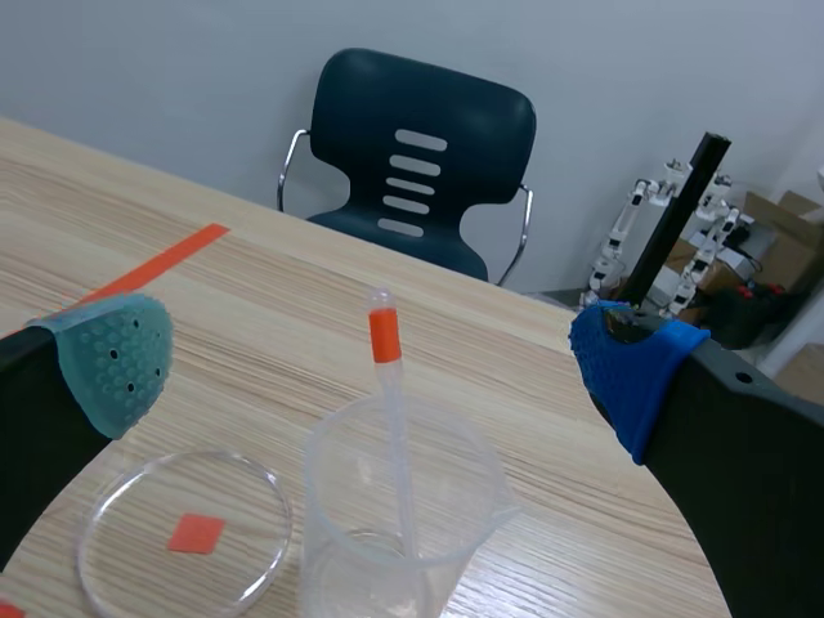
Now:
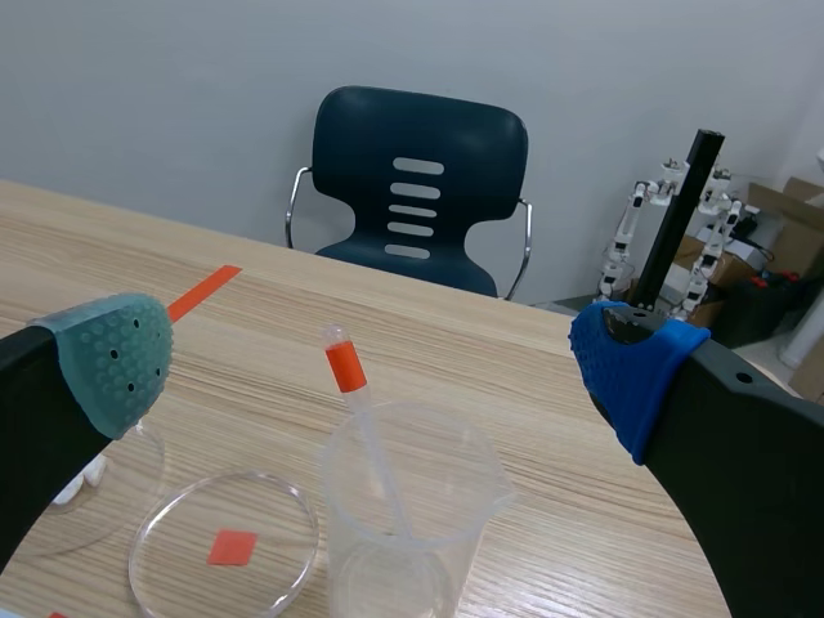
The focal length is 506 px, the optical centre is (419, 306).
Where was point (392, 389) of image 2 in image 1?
hidden
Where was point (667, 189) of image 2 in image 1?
[667, 190]
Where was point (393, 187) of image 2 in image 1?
[392, 159]
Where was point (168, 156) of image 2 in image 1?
[159, 103]
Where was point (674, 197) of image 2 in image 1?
[673, 199]
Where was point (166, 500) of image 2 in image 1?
[127, 475]
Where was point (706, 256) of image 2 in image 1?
[697, 261]
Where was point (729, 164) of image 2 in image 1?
[731, 171]
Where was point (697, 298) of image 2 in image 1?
[684, 301]
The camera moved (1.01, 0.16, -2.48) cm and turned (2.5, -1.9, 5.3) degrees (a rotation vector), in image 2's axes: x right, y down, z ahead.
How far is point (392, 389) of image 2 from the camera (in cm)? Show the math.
In image 1: hidden, so can't triangulate
Depth ≈ 38.7 cm
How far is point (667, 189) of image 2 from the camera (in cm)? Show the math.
In image 1: (667, 190)
Lens distortion: small
Corrected for the turn = (667, 190) rotated by (-2.5, 1.9, -5.3) degrees = (675, 188)
Disparity in x = 675 - 667 = 8 px, too small to triangulate
Depth ≈ 152.6 cm
